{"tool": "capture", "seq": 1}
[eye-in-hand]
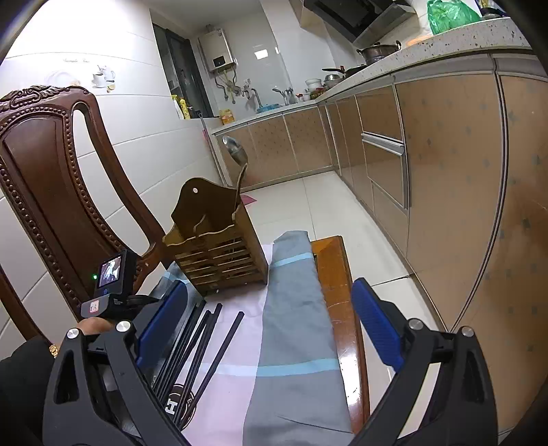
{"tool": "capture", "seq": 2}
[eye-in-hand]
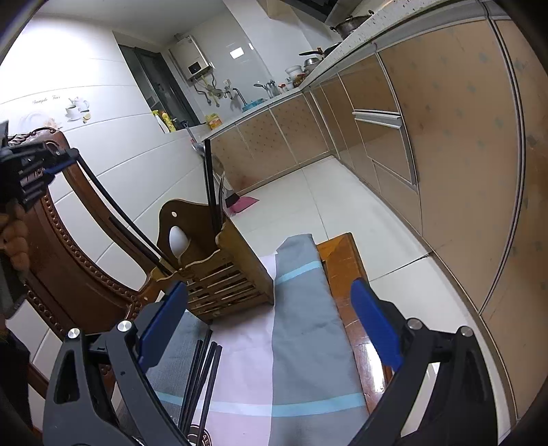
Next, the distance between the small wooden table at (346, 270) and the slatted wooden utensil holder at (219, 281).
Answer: 18.5 centimeters
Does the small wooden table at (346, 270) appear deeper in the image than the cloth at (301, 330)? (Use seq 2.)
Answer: yes
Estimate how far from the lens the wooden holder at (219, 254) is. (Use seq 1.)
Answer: 33.1 centimeters
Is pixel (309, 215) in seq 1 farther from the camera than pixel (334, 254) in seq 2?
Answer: yes
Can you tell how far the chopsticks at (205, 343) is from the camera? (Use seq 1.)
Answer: 27.7 centimeters
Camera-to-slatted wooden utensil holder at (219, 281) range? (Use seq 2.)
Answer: 28.3 centimeters
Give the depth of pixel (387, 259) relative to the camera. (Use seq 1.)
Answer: 85.9 centimeters
